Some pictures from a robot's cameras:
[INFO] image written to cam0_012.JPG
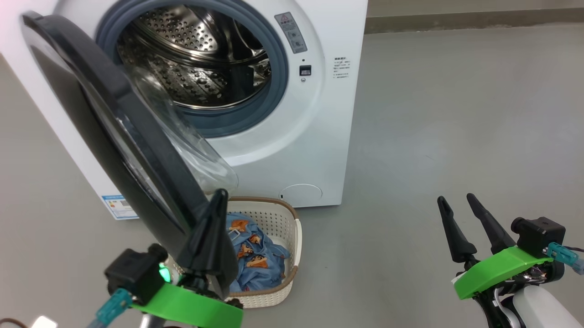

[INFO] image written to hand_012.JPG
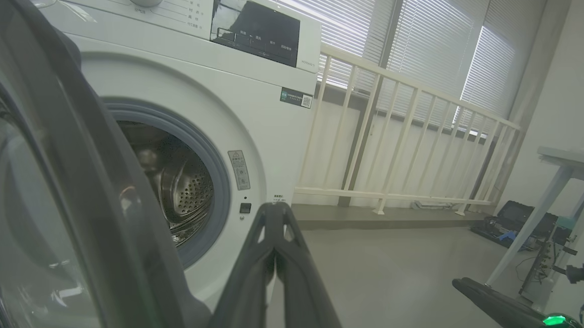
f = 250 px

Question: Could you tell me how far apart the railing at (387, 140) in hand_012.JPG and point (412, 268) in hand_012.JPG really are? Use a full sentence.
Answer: The real-world distance between the railing at (387, 140) in hand_012.JPG and point (412, 268) in hand_012.JPG is approximately 736 mm.

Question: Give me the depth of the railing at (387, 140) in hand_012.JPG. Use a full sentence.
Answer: From where the picture was taken, the railing at (387, 140) in hand_012.JPG is about 1558 mm away.

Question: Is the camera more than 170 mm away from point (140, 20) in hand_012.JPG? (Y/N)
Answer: Y

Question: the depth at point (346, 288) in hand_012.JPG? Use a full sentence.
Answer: Relative to the camera, point (346, 288) in hand_012.JPG sits at a depth of 1032 mm.

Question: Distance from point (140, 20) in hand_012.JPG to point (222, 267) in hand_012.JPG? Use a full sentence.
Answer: The real-world distance between point (222, 267) in hand_012.JPG and point (140, 20) in hand_012.JPG is approximately 447 mm.

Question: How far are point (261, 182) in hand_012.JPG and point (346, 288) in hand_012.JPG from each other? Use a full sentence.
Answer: Point (261, 182) in hand_012.JPG and point (346, 288) in hand_012.JPG are 788 mm apart.

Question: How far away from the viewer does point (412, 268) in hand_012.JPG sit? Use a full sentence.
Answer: The picture puts point (412, 268) in hand_012.JPG at a depth of 1263 mm.

